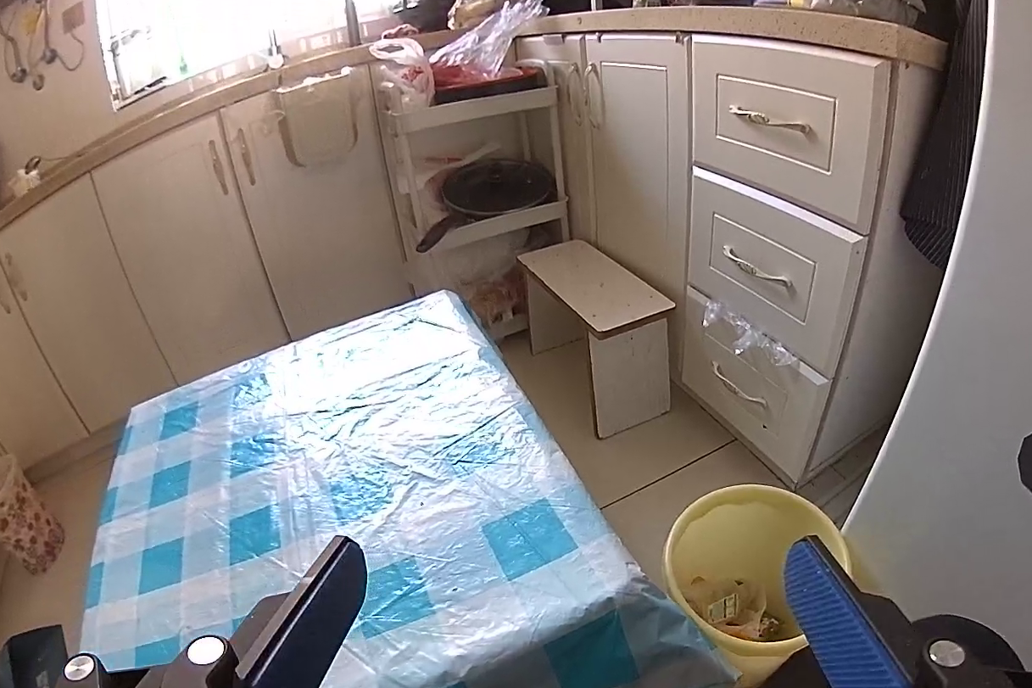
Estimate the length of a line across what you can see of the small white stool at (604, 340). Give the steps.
True size ≈ 40.9 cm
Edge pixels: (591, 246), (617, 432)
Size in the image = sqrt((617 - 591)^2 + (432 - 246)^2) = 188 px
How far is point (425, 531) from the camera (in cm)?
38.3
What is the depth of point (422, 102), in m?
0.940
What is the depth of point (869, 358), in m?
0.705
